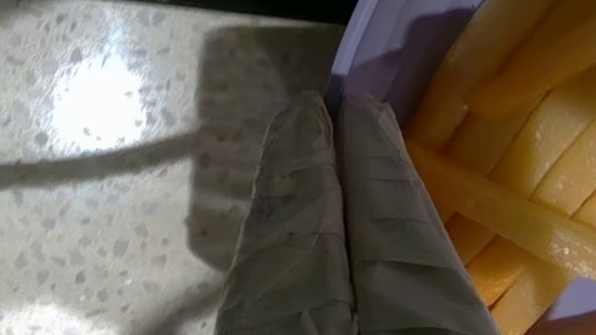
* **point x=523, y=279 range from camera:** 5.8 inches
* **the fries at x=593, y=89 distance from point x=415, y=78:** 1.4 inches
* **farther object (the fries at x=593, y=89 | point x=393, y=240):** the fries at x=593, y=89
